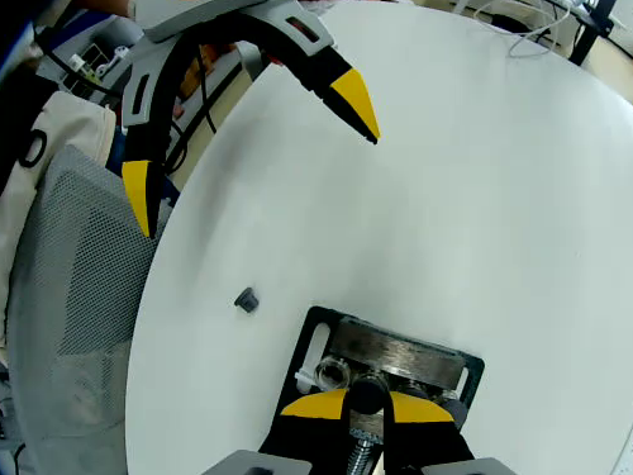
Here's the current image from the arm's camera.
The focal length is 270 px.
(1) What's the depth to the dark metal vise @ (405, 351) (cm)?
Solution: 13.6 centimetres
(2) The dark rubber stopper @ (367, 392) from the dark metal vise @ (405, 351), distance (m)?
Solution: 0.039 metres
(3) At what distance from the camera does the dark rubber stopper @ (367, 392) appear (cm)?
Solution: 10.9 centimetres
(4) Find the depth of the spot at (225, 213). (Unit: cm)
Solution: 24.5 centimetres
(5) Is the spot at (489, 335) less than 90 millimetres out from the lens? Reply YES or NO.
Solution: NO
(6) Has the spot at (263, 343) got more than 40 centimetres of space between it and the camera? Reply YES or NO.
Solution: NO
